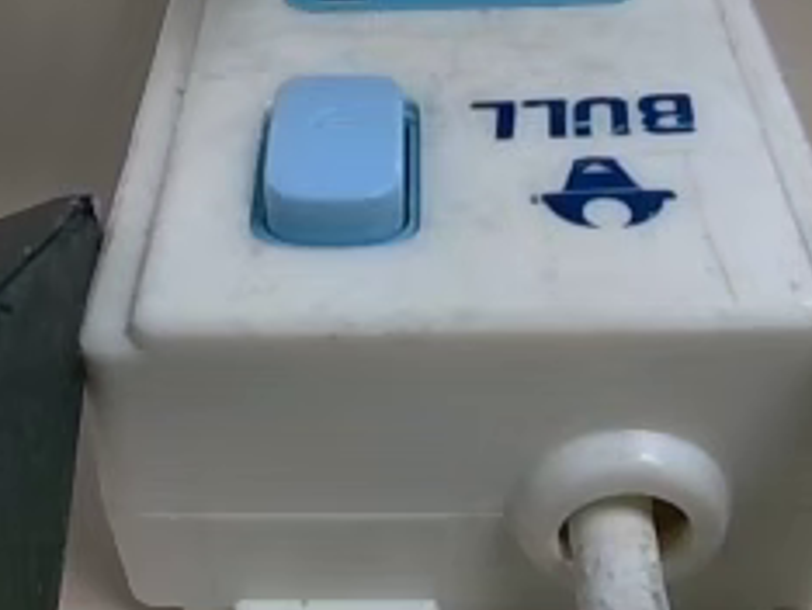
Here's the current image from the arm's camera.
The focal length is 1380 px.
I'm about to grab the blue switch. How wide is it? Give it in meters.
0.011m
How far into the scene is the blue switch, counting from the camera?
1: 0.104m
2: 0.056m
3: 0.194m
1
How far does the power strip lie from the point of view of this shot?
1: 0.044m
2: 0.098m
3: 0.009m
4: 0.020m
2
